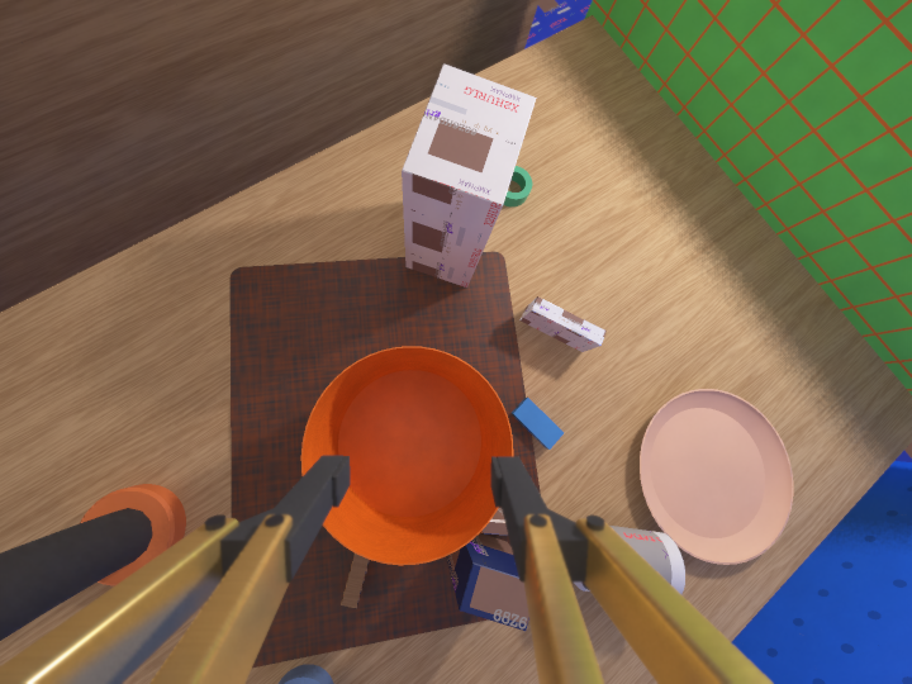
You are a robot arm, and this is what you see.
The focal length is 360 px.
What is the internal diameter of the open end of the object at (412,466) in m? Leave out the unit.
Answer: 0.182
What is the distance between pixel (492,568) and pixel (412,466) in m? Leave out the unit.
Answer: 0.139
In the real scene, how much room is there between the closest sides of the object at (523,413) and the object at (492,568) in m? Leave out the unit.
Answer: 0.114
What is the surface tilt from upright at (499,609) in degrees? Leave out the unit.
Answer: 90
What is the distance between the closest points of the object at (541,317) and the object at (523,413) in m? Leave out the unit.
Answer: 0.088
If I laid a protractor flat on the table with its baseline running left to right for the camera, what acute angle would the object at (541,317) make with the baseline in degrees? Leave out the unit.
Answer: 26
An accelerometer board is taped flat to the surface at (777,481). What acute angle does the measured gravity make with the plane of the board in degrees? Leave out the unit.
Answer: 59
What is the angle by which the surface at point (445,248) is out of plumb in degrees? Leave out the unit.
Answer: 0
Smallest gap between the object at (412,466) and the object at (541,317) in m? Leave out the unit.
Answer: 0.112
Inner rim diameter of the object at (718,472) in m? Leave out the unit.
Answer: 0.201
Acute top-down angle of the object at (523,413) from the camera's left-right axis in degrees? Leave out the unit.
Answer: 45
